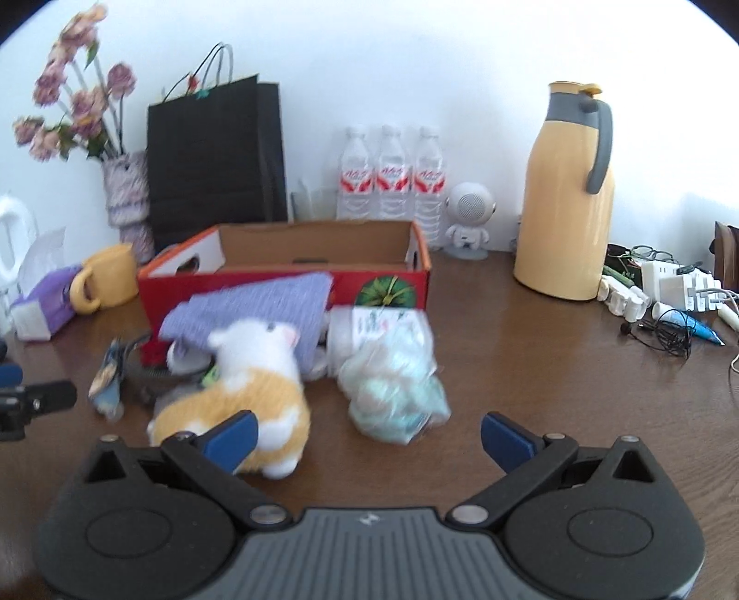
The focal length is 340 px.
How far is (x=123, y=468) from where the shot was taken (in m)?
0.061

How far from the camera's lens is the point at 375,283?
12.45 inches

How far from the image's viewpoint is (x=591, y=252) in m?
0.392

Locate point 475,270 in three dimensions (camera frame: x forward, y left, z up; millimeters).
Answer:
(522, -165, 97)

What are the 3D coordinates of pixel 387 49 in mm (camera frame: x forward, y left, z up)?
(460, -30, 508)

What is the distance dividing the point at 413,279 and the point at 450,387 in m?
0.104

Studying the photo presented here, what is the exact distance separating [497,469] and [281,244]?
1.512ft

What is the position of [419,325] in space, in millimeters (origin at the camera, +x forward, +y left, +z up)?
(283, -40, 5)

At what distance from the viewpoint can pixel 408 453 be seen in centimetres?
22.0

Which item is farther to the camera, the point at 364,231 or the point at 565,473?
the point at 364,231

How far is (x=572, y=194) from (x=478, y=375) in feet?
0.926

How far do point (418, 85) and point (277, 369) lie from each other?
56.4cm

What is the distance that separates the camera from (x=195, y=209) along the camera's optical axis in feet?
1.749

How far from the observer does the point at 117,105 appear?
0.427 meters

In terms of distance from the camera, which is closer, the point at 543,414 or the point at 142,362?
the point at 543,414

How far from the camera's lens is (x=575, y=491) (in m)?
0.056

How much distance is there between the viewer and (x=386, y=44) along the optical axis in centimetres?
45.6

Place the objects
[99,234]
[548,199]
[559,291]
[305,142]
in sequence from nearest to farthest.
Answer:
[548,199], [559,291], [305,142], [99,234]

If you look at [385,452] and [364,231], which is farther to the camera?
[364,231]

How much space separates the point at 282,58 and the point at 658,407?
2.531 ft

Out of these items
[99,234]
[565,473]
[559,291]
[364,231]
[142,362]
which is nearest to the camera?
[565,473]

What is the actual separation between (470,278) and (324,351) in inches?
11.10

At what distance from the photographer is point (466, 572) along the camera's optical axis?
0.042 meters
